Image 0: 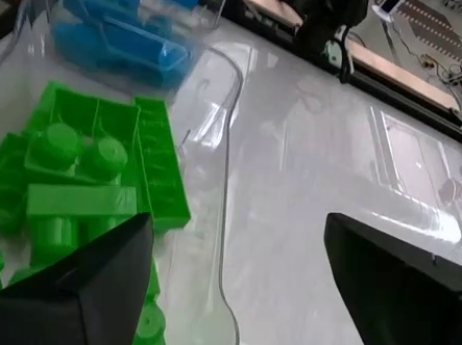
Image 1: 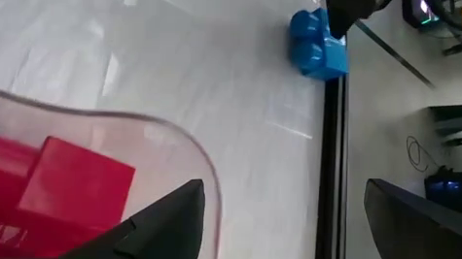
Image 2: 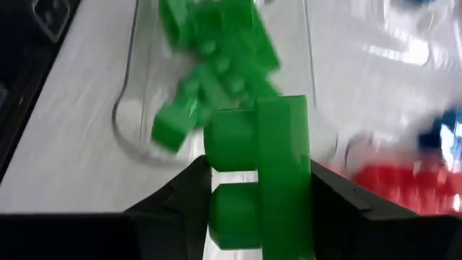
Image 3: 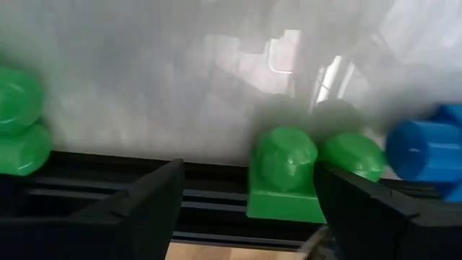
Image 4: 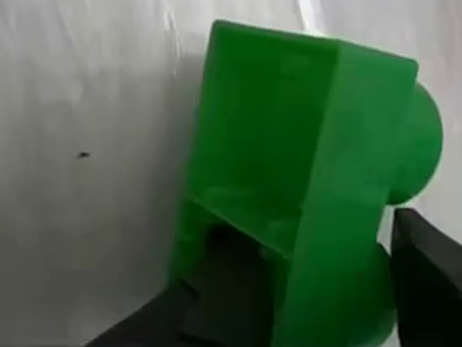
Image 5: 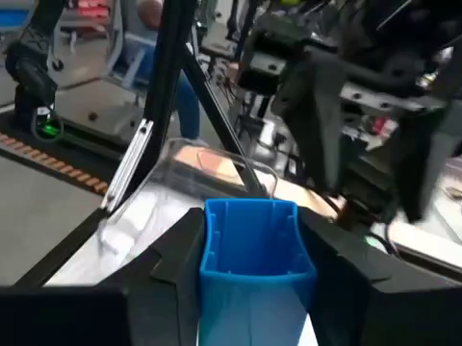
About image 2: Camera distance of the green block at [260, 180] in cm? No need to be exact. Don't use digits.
Eight centimetres.
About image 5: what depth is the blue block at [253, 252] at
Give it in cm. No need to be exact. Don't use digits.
Ten centimetres.
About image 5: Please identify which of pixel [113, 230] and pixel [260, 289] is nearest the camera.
Pixel [260, 289].
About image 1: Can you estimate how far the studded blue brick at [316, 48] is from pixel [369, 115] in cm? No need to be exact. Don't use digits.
One hundred ninety-four centimetres.
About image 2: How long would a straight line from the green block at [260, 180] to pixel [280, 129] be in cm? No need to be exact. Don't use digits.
Two centimetres.
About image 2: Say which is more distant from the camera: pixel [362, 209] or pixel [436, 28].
Pixel [436, 28].
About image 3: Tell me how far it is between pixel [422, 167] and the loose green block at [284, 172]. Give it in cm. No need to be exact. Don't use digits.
Six centimetres.
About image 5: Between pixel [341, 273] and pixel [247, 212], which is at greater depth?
Pixel [247, 212].
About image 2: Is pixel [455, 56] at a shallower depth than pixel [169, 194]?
No.
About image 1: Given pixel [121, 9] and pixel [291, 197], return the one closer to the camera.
Pixel [121, 9].
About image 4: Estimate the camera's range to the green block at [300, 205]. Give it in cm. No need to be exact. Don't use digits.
Eight centimetres.
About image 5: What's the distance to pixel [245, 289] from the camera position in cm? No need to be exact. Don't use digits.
Eight centimetres.
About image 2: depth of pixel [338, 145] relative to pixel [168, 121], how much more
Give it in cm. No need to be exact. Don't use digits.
Thirteen centimetres.
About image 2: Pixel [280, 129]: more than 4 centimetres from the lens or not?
Yes.
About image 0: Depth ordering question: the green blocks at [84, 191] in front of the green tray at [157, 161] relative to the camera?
Yes.
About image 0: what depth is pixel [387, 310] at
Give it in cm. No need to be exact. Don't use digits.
Eight centimetres.
